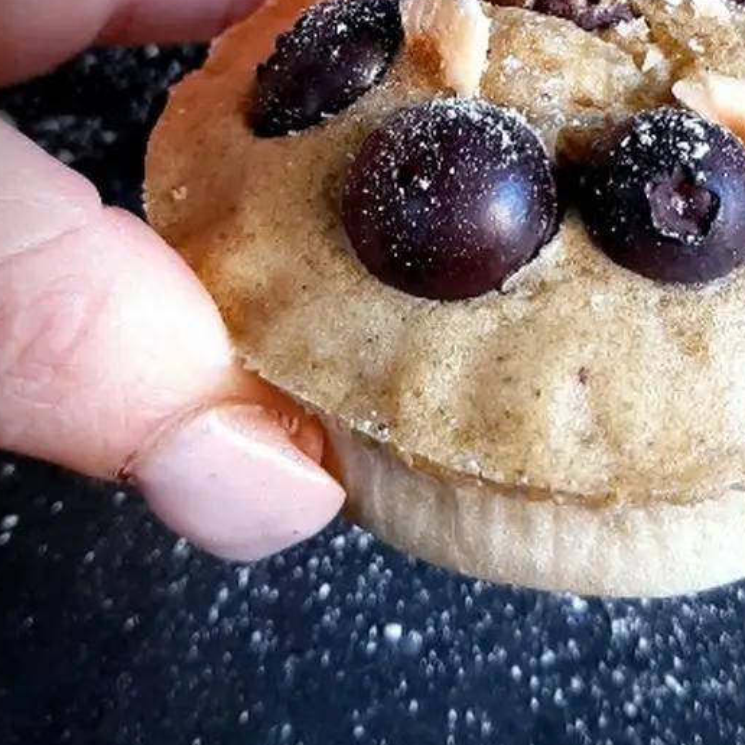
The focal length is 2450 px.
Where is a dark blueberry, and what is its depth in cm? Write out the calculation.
Position in the image: (449, 199)
Edges: (350, 240), (547, 159)
Size in pixels = √((547 - 350)² + (240 - 159)²) = 213 px
Physical size ≈ 1.6 cm
Distance from the camera = focal length · physical size / size in pixels = 2450 · 1.6 / 213 = 18.4 cm
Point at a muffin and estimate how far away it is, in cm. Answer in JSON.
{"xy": [598, 236], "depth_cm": 18.2}
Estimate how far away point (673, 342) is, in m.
0.182
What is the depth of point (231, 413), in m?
0.184
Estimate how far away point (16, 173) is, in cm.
17.9
